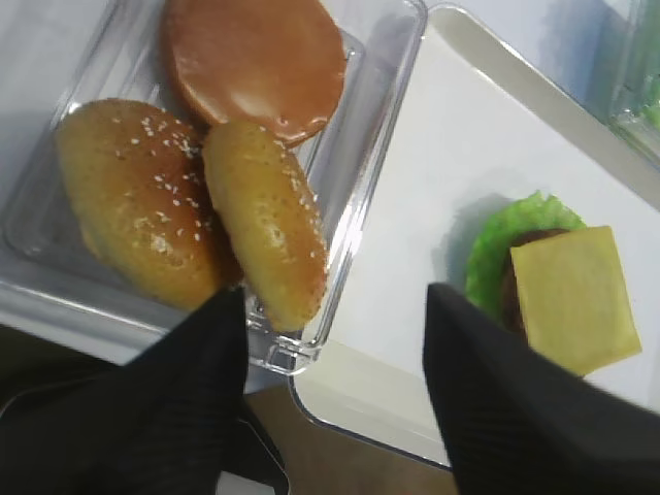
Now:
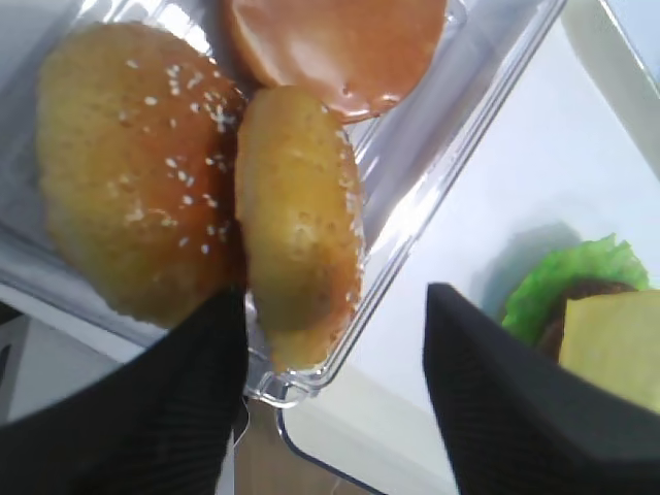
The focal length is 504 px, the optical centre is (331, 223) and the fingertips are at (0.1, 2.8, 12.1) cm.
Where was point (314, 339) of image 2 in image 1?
[296, 293]
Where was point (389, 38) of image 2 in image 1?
[305, 75]
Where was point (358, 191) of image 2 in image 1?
[301, 178]
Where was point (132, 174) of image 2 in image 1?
[133, 189]
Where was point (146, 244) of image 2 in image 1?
[154, 236]
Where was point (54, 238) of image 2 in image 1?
[88, 243]
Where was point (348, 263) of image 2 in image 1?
[306, 228]
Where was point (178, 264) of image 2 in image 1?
[180, 248]
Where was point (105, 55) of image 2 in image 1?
[96, 118]
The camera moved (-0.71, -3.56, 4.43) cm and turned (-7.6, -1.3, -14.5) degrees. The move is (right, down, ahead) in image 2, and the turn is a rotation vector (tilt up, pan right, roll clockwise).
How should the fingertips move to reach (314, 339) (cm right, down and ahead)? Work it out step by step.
In image 1: (296, 293)
Lens distortion: small
With the camera's turn undone = (296, 293) rotated by (7.6, 1.3, 14.5) degrees = (300, 217)
Shift in y = 217 - 339 = -122 px
Pixels from centre = 217 - 223 = -6 px
Depth = (focal length × move down - pixels from centre × move ahead) / shift = (504 × (-3.56) - (-6) × 4.43) / (-122) = (-1794.24 - (-26.58)) / (-122) = -1767.66 / (-122) = 14.5 cm
Right of the camera = (x - centre x) × depth / focal length = (314 - 331) × 14.5 / 504 = -0.5 cm
Down from the camera = (y - centre y) × depth / focal length = (339 - 223) × 14.5 / 504 = 3.3 cm
Offset = (right, down, depth) - fingertips = (-0.5, 3.3, 14.5) - (0.1, 2.8, 12.1) = (-0.6, 0.5, 2.4) cm
If I closed now, would that point be between the fingertips? no
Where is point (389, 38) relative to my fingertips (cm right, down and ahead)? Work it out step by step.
In image 1: (305, 75)
Lens distortion: small
With the camera's turn undone = (305, 75) rotated by (7.6, 1.3, 14.5) degrees = (364, -1)
Shift in y = -1 - 38 = -39 px
Pixels from centre = -1 - 223 = -224 px
Depth = (focal length × move down - pixels from centre × move ahead) / shift = (504 × (-3.56) - (-224) × 4.43) / (-39) = (-1794.24 - (-992.32)) / (-39) = -801.92 / (-39) = 20.6 cm
Right of the camera = (x - centre x) × depth / focal length = (389 - 331) × 20.6 / 504 = 2.4 cm
Down from the camera = (y - centre y) × depth / focal length = (38 - 223) × 20.6 / 504 = -7.6 cm
Offset = (right, down, depth) - fingertips = (2.4, -7.6, 20.6) - (0.1, 2.8, 12.1) = (2.3, -10.4, 8.5) cm
If I closed now, would that point be between the fingertips? no
